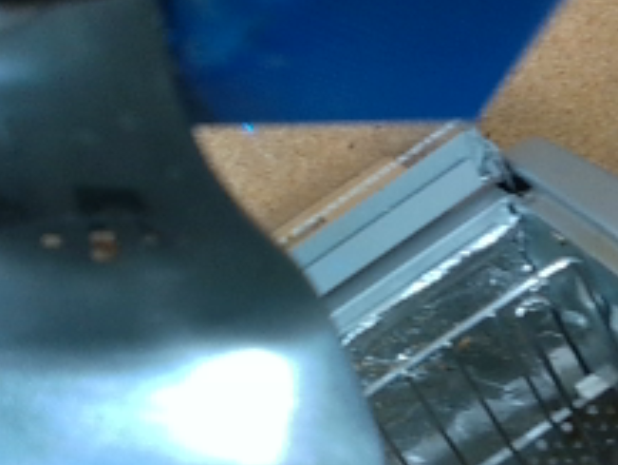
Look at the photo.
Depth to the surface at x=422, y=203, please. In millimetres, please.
351 millimetres
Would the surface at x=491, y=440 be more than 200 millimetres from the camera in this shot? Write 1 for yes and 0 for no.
1
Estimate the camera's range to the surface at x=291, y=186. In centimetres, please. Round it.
41 centimetres
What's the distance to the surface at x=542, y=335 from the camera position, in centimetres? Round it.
39 centimetres
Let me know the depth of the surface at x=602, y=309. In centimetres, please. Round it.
32 centimetres
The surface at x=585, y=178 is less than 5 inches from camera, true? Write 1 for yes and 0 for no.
0
